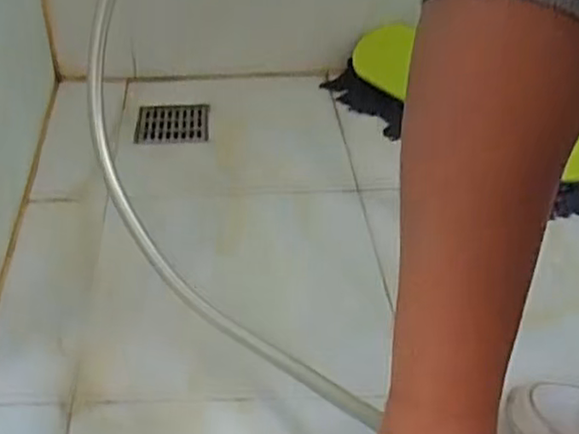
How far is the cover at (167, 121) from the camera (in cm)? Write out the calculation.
Edges: (135, 125), (208, 123)
True size ≈ 10.4 cm
Apparent size = √((208 − 135)² + (125 − 123)²) = 73 px
Focal length ≈ 660 px
Distance from the camera = focal length × true size / apparent size = 660 × 10.4 / 73 = 94.0 cm
